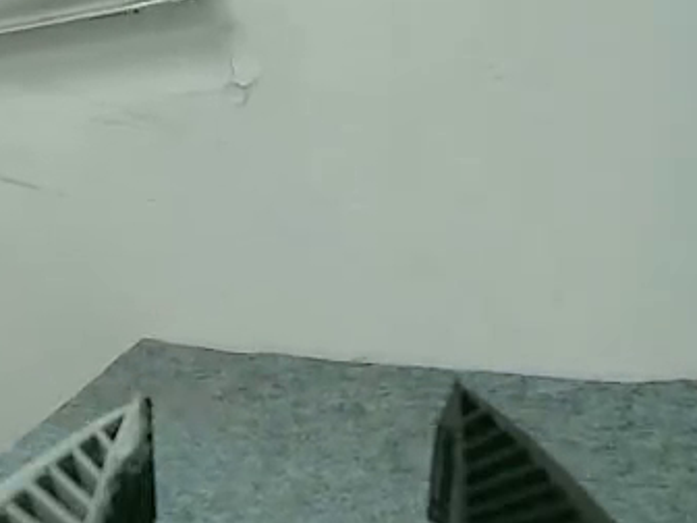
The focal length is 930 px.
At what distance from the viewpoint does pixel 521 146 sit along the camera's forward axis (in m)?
0.518

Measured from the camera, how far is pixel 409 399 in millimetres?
559

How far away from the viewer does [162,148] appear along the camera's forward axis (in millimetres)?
624

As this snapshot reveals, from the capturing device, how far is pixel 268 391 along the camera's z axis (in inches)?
23.29

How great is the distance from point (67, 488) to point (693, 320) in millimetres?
462

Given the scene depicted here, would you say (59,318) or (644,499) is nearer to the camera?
(644,499)

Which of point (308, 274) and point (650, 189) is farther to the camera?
point (308, 274)

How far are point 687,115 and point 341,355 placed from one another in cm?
25.8

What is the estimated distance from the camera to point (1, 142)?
685mm

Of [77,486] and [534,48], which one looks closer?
[77,486]

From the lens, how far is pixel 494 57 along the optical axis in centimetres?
50.6

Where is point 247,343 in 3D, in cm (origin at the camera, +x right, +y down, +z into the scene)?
(-7.0, 5.8, 65.2)

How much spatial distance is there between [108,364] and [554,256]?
1.200 feet

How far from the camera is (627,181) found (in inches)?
19.72

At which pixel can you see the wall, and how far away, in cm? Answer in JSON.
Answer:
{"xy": [463, 71], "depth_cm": 51.7}

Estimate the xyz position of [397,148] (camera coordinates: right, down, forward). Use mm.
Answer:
(28, -66, 550)

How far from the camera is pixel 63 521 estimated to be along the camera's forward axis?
96mm

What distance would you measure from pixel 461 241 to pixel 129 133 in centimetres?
24.2
